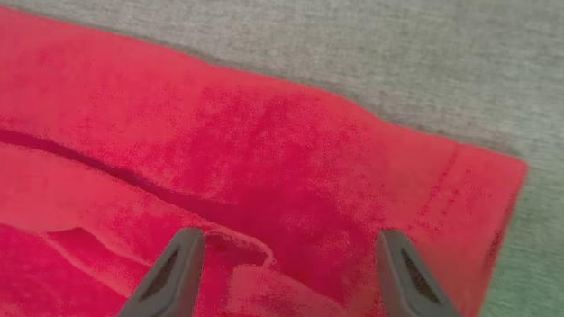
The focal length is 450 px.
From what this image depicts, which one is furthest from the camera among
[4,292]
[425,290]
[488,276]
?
[4,292]

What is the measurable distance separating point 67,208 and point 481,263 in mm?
124

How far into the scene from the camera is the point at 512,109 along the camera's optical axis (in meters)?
0.125

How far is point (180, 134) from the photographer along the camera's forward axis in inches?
5.39

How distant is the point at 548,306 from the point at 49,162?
6.17 inches

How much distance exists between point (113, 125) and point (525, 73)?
0.410ft

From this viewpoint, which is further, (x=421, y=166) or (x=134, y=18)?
(x=134, y=18)

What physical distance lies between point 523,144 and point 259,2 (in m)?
0.090

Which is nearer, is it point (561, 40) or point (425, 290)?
point (425, 290)

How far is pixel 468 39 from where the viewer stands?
12.9cm

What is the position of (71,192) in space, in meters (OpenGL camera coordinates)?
(-0.068, -0.011, -0.142)

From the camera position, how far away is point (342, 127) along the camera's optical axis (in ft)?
0.413

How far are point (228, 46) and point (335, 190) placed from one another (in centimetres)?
6.0

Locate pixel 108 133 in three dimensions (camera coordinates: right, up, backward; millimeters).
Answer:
(-56, 8, -143)

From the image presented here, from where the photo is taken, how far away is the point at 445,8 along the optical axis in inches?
5.17

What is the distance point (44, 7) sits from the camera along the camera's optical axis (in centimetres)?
16.5

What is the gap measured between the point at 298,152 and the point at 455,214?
0.045 metres

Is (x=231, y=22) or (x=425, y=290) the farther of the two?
(x=231, y=22)

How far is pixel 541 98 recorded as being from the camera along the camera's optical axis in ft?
0.405

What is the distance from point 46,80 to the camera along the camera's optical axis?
15.1cm

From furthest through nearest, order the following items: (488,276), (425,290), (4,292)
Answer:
1. (4,292)
2. (488,276)
3. (425,290)

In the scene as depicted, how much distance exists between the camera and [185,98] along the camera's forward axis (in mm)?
138

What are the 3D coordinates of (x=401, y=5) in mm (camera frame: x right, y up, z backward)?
(36, 46, -134)
